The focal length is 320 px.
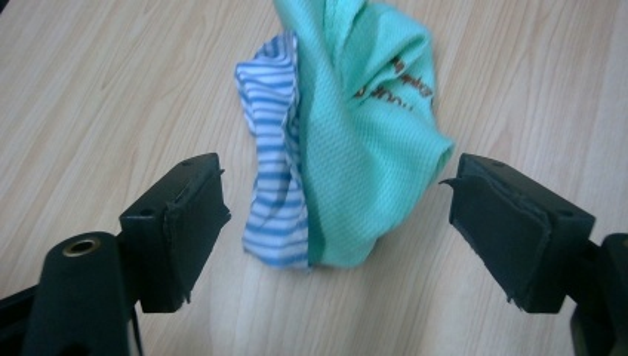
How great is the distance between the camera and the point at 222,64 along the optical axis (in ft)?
0.792

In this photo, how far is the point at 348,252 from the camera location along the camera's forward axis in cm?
16.5

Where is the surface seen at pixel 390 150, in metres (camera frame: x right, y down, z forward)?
(0.040, -0.015, 0.170)

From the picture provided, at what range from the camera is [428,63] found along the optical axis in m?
0.192

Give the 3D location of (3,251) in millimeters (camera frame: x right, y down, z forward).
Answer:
(-236, 56, 243)

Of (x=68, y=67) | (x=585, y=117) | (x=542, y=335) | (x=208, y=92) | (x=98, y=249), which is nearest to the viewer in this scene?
(x=98, y=249)

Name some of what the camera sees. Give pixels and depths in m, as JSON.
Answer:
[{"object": "bunched teal cloth", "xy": [371, 149], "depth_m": 0.173}]

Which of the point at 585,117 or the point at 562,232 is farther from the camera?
the point at 585,117

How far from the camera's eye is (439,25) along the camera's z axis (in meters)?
0.208

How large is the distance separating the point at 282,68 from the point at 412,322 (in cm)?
16.1

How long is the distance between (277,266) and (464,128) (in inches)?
5.19

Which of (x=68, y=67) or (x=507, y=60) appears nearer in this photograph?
(x=507, y=60)

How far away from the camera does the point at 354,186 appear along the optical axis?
0.529 ft

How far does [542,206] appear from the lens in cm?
7.1

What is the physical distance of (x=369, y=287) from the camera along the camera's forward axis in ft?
0.567

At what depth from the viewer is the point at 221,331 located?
0.608ft

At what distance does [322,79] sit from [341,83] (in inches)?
0.69

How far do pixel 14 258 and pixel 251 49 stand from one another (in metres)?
0.236
